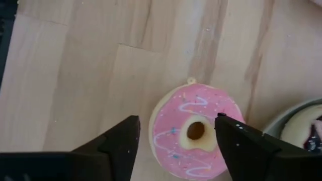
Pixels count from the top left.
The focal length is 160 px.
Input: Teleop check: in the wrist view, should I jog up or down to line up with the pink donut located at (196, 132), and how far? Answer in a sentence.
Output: The TCP, moving up or down in the tool frame to center on the pink donut located at (196, 132), needs to go 2.3cm down.
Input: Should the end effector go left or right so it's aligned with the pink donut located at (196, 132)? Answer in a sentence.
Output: Aligning the TCP with the pink donut located at (196, 132) requires a shift to the right.
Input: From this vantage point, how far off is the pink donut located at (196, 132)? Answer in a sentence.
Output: The pink donut located at (196, 132) is at a depth of 13.3cm.
